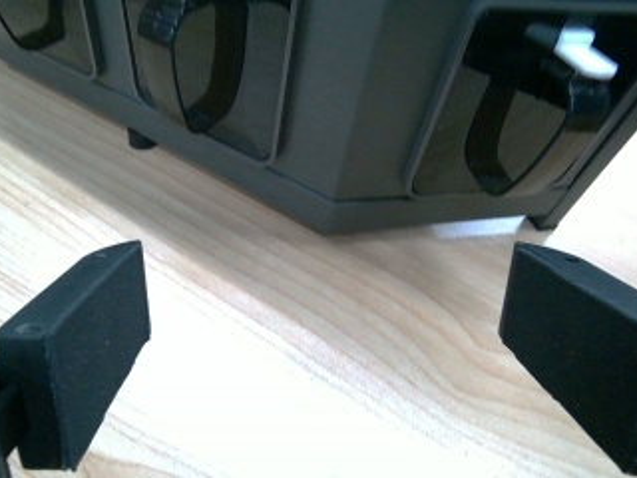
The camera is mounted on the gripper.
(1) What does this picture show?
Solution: A dark grey unit with black looped handles on its glossy front panels stands on a light wood-grain surface, with a robot gripper's black jaws in the foreground.
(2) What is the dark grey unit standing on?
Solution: It is standing on a light wood-grain surface.
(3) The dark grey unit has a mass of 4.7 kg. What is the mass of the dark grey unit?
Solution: The dark grey unit has a mass of 4.7 kg.
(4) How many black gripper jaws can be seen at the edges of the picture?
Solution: There are two black gripper jaws.
(5) Depth ordering question: point [496, 243] in front of the spot seen at [343, 128] relative to the camera?
Solution: No.
